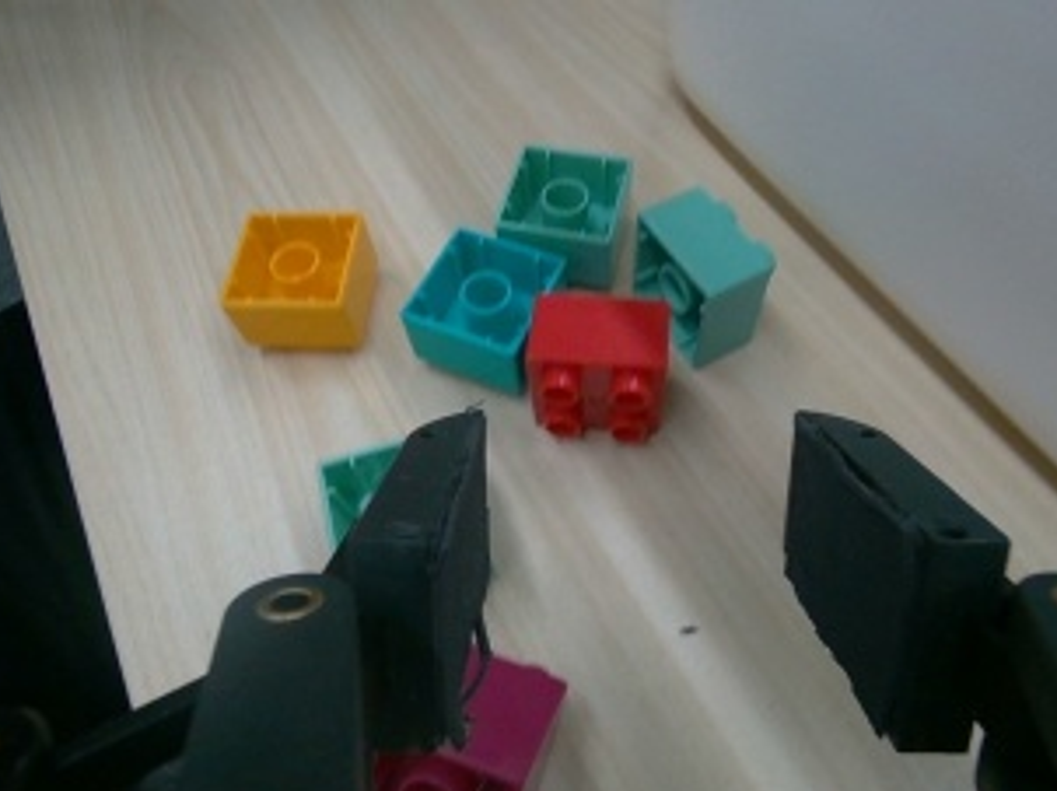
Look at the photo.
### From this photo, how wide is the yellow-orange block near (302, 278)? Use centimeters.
It's about 4cm across.

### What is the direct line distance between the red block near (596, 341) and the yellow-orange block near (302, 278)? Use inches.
Around 3in.

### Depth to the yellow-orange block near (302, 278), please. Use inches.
The yellow-orange block near (302, 278) sits about 8in away.

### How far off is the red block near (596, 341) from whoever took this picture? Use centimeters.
17cm, roughly.

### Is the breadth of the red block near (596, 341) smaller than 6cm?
Yes.

